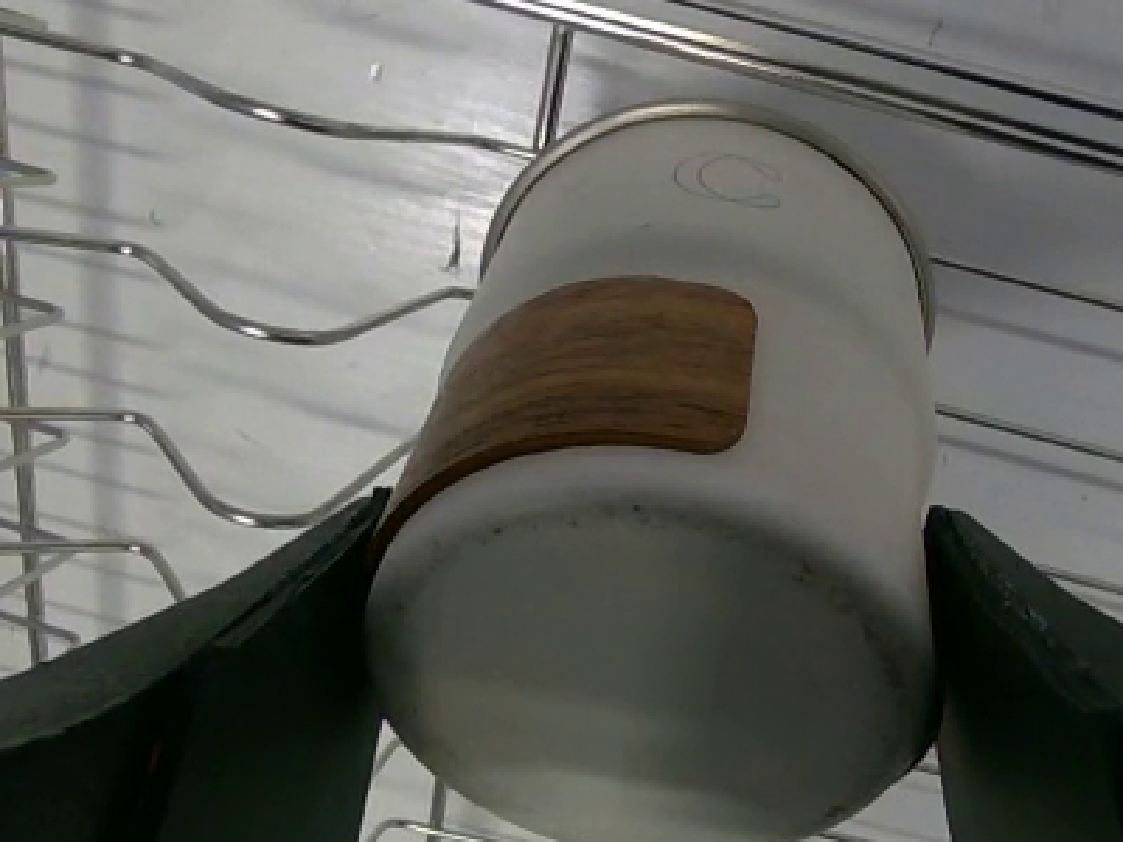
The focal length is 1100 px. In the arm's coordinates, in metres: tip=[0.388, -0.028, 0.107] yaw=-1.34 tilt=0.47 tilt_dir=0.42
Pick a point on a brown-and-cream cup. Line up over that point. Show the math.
Brown-and-cream cup: at (658, 529)
Spot straight below the gripper: (665, 527)
Gap right in the image ≈ 0.005 m
Gap up in the image ≈ 0.023 m
Image right, in the arm's axes = (cos(yaw), sin(yaw)) = (cos(-1.34), sin(-1.34)) = (0.229, -0.973)
Image up, in the arm's axes = (-sin(yaw), cos(yaw)) = (0.973, 0.229)
Move = gap right * image right + gap up * image up = 0.005 * (0.229, -0.973) + 0.023 * (0.973, 0.229) = (0.024, 0.000) m
New position = tip + move = (0.388, -0.028) + (0.024, 0.000) = (0.412, -0.028) m
Length of the move = sqrt(0.024^2 + 0.000^2) = 0.024 m
Lined up already (within 0.02 m)? 0.024 >= 0.02, so no
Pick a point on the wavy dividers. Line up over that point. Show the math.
Wavy dividers: at (155, 265)
Spot straight below the gripper: (665, 527)
Gap right in the image ≈ -0.131 m
Gap up in the image ≈ 0.001 m
Image right, in the arm's axes = (cos(yaw), sin(yaw)) = (cos(-1.34), sin(-1.34)) = (0.229, -0.973)
Image up, in the arm's axes = (-sin(yaw), cos(yaw)) = (0.973, 0.229)
Move = gap right * image right + gap up * image up = -0.131 * (0.229, -0.973) + 0.001 * (0.973, 0.229) = (-0.029, 0.128) m
New position = tip + move = (0.388, -0.028) + (-0.029, 0.128) = (0.359, 0.100) m
Length of the move = sqrt((-0.029)^2 + 0.128^2) = 0.131 m
Lined up already (within 0.02 m)? 0.131 >= 0.02, so no
